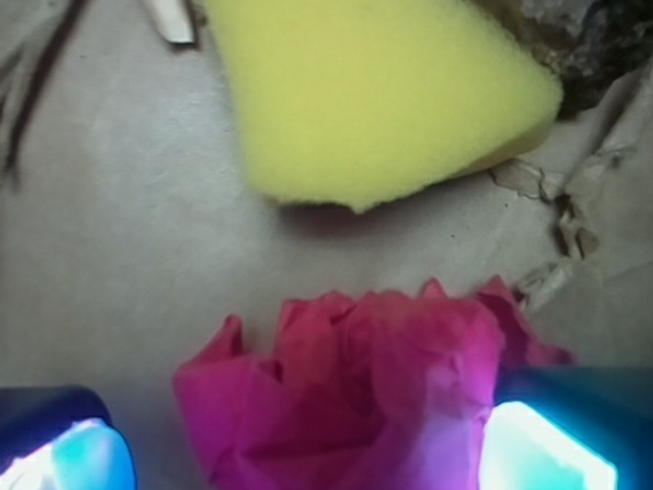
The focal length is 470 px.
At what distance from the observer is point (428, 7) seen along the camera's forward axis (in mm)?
62

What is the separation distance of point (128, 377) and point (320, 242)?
0.05 m

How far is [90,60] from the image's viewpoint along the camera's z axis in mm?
89

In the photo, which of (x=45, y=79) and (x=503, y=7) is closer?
(x=503, y=7)

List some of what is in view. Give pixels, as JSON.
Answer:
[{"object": "red paper", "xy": [364, 437]}]

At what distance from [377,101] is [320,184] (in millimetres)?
13

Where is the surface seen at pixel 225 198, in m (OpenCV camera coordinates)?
(-0.020, -0.009, 0.091)

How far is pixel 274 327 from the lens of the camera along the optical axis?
0.09m

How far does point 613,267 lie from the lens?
0.09 meters

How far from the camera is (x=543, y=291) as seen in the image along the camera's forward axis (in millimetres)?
93

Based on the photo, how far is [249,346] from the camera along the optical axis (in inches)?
3.63

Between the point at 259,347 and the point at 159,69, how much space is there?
5.8 centimetres

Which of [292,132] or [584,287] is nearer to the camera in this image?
[292,132]

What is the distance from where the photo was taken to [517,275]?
9.4cm

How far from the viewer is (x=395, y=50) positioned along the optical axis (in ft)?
0.21

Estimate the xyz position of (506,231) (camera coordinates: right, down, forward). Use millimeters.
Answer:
(34, -3, 93)

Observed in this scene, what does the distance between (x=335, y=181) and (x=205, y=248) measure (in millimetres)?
38
